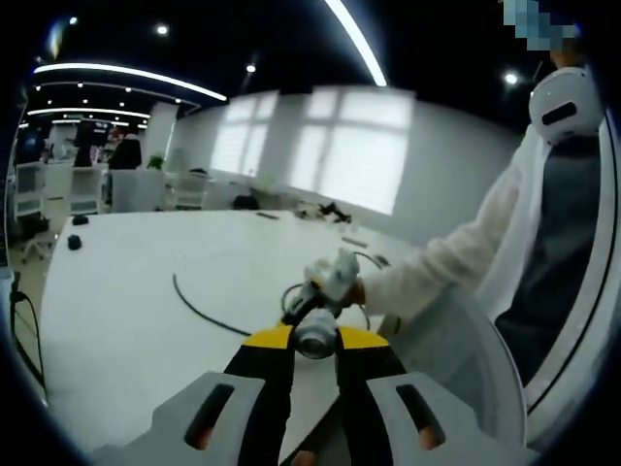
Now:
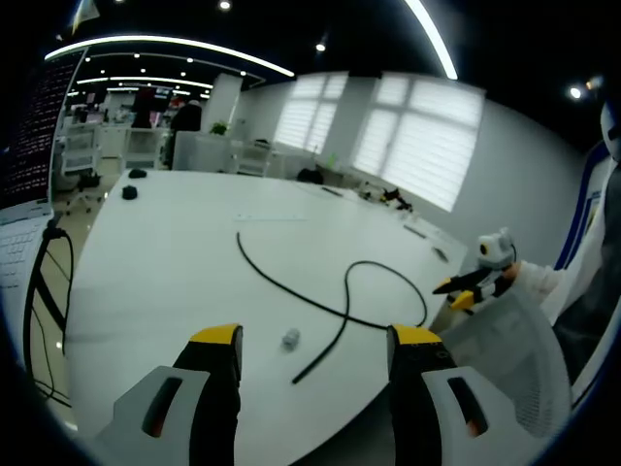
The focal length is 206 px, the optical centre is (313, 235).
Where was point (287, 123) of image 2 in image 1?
[222, 149]
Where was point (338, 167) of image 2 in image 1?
[273, 188]
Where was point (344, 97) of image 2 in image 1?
[276, 116]
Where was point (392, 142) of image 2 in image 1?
[325, 156]
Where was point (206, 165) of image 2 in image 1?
[145, 202]
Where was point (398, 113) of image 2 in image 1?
[329, 126]
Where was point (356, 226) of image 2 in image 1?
[292, 248]
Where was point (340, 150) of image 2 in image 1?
[274, 171]
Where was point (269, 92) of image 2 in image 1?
[203, 119]
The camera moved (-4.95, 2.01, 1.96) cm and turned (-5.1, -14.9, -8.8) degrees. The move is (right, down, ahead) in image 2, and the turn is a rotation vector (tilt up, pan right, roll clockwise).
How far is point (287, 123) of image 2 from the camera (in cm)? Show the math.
In image 1: (222, 149)
Lens distortion: too large to triangulate
Depth ≈ 384.9 cm
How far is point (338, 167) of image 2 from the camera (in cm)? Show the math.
In image 1: (273, 188)
Lens distortion: small
Without the rotation = (273, 188) rotated by (5.1, 14.9, 8.8) degrees = (336, 167)
Parallax in x = 336 - 338 = -2 px, too small to triangulate
Depth ≈ 308.8 cm
